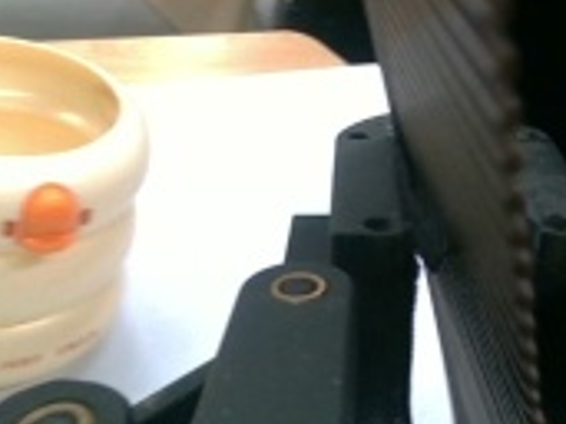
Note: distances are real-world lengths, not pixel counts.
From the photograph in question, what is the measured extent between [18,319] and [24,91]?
89mm

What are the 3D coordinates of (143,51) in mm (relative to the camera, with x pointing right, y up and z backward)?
(-105, 124, -559)

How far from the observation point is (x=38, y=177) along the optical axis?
22.5 centimetres

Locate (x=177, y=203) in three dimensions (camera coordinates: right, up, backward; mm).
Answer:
(-55, 5, -394)

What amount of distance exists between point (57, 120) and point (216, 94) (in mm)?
220

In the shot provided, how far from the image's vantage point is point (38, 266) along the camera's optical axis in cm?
24.4

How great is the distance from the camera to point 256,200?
1.359ft

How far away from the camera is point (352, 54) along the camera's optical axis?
1539 mm

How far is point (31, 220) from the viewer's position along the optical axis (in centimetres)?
22.5

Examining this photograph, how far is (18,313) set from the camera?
9.99 inches

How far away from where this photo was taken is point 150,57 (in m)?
0.556

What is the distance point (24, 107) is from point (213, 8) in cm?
179.7

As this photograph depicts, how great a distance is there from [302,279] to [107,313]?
0.745 feet

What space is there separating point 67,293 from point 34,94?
8.1 cm

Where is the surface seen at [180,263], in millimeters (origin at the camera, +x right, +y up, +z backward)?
(-48, -24, -358)

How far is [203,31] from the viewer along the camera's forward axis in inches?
80.51

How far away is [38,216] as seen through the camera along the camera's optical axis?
22.5 centimetres
